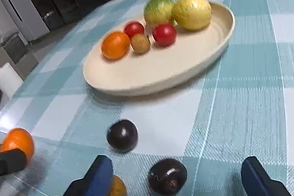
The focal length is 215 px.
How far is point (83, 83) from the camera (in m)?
0.286
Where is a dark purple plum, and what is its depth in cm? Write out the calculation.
Pixel: (168, 179)
Edges: (152, 165), (181, 189)
Span in pixels = √((181 − 152)² + (189 − 165)²) = 38 px
Real span ≈ 2.4 cm
Depth = focal length × real span ÷ span in pixels = 215 × 2.4 ÷ 38 = 13.6 cm
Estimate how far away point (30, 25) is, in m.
2.423
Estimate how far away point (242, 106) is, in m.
0.172
